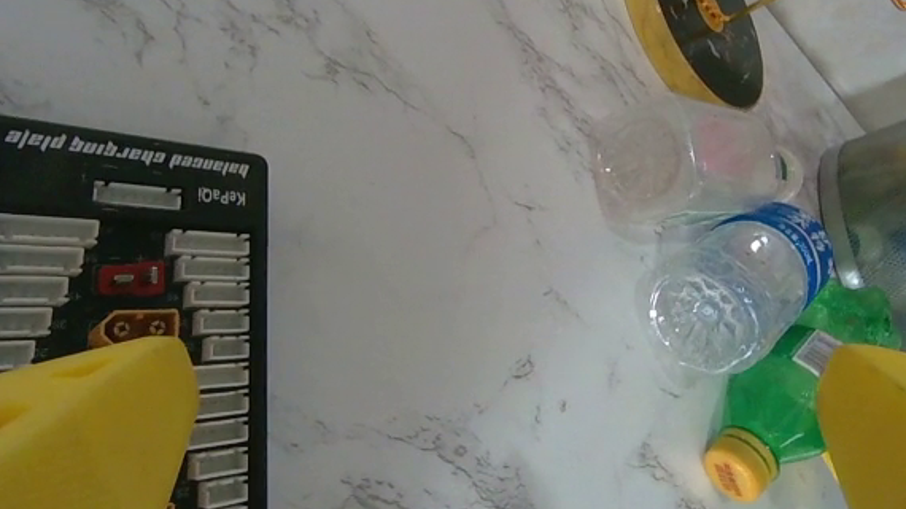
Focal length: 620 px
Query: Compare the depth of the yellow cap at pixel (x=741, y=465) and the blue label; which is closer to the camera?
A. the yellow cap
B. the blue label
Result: A
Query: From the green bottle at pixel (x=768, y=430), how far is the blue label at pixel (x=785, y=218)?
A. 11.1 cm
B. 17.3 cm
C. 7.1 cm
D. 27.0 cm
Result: A
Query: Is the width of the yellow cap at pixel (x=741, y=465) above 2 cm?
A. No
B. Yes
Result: B
